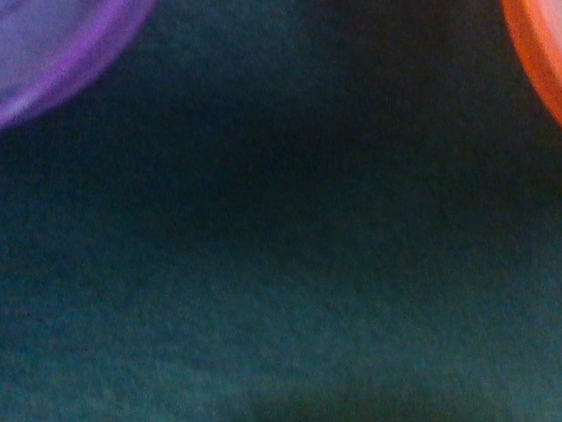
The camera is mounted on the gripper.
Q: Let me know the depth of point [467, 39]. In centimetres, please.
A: Point [467, 39] sits about 13.7 centimetres away.
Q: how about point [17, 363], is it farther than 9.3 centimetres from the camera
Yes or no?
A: yes
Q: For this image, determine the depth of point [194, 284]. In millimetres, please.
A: About 141 millimetres from the camera.
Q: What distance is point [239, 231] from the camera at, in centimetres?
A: 14.1 centimetres or so.
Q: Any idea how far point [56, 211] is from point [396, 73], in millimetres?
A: That's roughly 71 millimetres.
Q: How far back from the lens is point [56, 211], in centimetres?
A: The depth is 14.3 centimetres.
